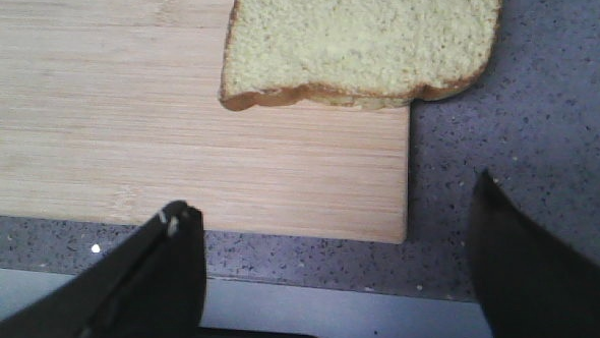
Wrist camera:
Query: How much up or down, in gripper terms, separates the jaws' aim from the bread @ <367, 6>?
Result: 2.2 cm up
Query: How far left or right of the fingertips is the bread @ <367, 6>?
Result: 2.0 cm right
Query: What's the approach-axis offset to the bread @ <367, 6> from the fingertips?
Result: about 16.6 cm
